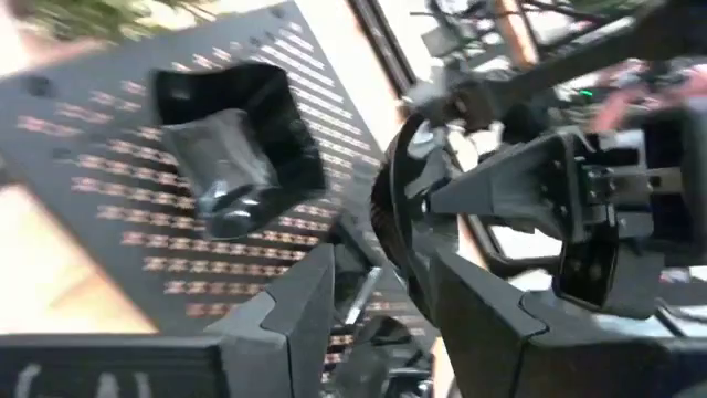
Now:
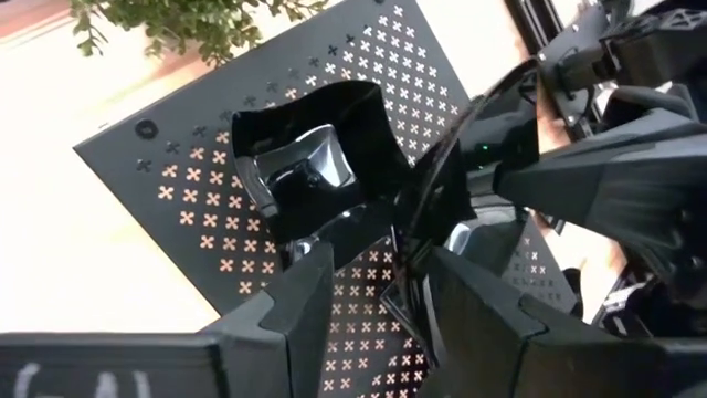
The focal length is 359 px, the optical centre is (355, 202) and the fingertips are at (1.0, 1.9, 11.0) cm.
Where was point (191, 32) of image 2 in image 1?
[90, 14]
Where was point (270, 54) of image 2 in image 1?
[178, 41]
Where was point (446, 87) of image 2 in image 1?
[340, 97]
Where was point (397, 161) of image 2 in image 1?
[308, 142]
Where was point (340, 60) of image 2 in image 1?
[245, 56]
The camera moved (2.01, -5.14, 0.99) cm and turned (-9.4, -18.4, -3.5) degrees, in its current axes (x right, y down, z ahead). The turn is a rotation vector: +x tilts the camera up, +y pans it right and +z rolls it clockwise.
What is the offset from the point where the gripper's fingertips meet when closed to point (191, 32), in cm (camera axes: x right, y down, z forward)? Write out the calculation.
Match in image 1: (90, 14)
Lens distortion: small
With the camera's turn undone = (90, 14) rotated by (9.4, 18.4, 3.5) degrees = (234, -42)
Disparity in y = -42 - 32 = -74 px
Pixels from centre = -42 - 202 = -244 px
Depth = (focal length * move down - pixels from centre * move ahead) / disparity = (359 * (-5.14) - (-244) * 0.99) / (-74) = (-1845.26 - (-241.56)) / (-74) = -1603.7 / (-74) = 21.7 cm
Right of the camera: about -10.1 cm
Down from the camera: about -10.4 cm
From the fingertips = (right, down, depth) - fingertips = (-10.1, -10.4, 21.7) - (1.0, 1.9, 11.0) = (-11.1, -12.3, 10.7) cm
Between the fingers? no
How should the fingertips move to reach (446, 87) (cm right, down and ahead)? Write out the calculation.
Match in image 1: (340, 97)
Lens distortion: small
With the camera's turn undone = (340, 97) rotated by (9.4, 18.4, 3.5) degrees = (471, 25)
Disparity in y = 25 - 87 = -62 px
Pixels from centre = 25 - 202 = -177 px
Depth = (focal length * move down - pixels from centre * move ahead) / disparity = (359 * (-5.14) - (-177) * 0.99) / (-62) = (-1845.26 - (-175.23)) / (-62) = -1670.03 / (-62) = 26.9 cm
Right of the camera = (x - centre x) * depth / focal length = (446 - 355) * 26.9 / 359 = 6.8 cm
Down from the camera = (y - centre y) * depth / focal length = (87 - 202) * 26.9 / 359 = -8.6 cm
From the fingertips = (right, down, depth) - fingertips = (6.8, -8.6, 26.9) - (1.0, 1.9, 11.0) = (5.8, -10.5, 15.9) cm
Between the fingers? no
